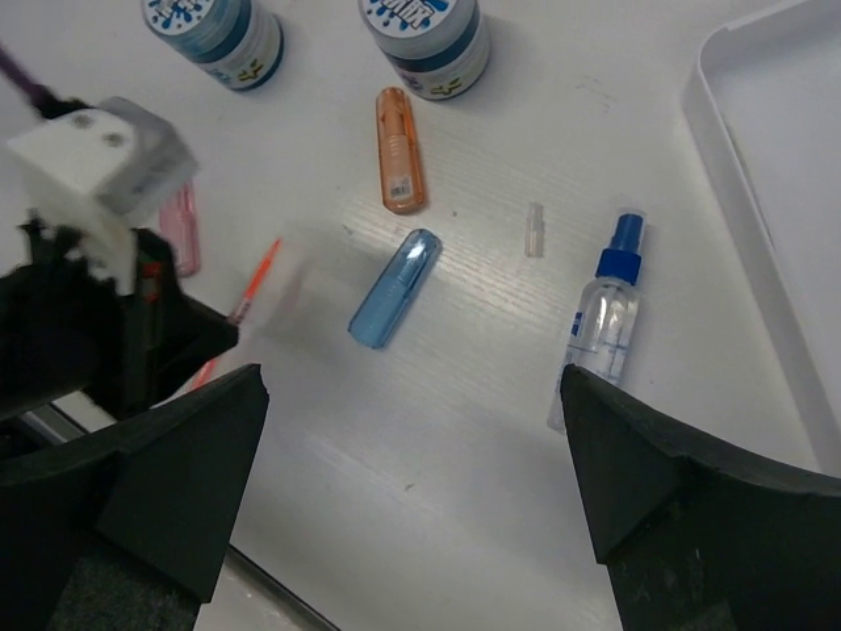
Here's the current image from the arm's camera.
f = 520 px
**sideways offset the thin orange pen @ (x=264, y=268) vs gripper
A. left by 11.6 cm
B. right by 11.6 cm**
A.

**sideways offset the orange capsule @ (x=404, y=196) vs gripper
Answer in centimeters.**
left by 1.3 cm

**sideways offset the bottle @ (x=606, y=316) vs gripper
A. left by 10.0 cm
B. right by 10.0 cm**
B.

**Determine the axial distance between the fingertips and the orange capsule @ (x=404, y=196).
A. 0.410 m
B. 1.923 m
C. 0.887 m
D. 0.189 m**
D.

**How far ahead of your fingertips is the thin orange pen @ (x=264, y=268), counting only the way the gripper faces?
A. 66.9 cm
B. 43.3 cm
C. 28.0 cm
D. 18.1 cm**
D.

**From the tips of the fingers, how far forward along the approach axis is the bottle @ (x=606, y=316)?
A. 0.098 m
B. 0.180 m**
A.

